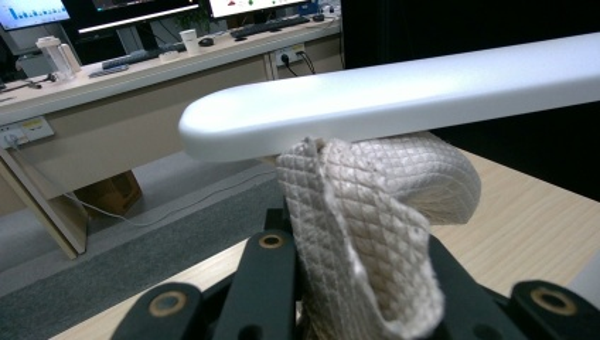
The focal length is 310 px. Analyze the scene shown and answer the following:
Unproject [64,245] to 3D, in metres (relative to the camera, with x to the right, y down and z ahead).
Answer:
(-1.126, 0.360, 1.457)

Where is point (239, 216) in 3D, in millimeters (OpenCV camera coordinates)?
(-308, 234, 1585)

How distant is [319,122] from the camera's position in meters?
0.090

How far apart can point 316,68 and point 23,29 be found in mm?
4040

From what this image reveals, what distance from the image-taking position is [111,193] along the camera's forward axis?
5.573 feet

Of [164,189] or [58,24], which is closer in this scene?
[164,189]

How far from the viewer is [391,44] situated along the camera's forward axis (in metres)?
1.400

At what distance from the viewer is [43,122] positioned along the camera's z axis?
3.955 feet

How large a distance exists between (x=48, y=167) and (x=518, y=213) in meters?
1.638

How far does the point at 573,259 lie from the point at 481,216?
0.113m

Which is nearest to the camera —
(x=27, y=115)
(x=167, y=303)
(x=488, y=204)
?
(x=167, y=303)

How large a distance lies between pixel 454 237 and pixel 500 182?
16.4 centimetres

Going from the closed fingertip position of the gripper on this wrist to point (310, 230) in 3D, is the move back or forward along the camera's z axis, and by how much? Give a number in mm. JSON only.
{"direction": "back", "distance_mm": 39}

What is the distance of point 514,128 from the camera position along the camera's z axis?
113.9 cm

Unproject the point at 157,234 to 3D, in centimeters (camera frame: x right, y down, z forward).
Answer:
(-72.4, 32.6, 156.2)

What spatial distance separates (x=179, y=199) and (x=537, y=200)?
172.3 centimetres

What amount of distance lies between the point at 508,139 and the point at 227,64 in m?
1.260

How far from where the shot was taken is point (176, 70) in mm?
1343

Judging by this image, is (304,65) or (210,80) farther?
(304,65)

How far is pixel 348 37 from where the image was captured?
141.0cm

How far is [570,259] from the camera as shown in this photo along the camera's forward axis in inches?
14.82

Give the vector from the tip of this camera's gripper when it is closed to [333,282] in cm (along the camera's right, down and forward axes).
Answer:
(-0.2, 1.8, -4.4)

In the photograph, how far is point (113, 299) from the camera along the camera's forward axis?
125.5cm

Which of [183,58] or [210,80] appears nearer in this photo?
[183,58]

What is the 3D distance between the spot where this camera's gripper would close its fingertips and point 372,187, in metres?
0.047

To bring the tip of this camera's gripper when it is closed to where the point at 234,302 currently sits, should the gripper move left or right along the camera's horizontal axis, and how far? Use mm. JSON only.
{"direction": "left", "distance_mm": 22}

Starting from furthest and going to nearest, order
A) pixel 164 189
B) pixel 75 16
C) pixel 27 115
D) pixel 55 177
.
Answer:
pixel 164 189
pixel 75 16
pixel 55 177
pixel 27 115
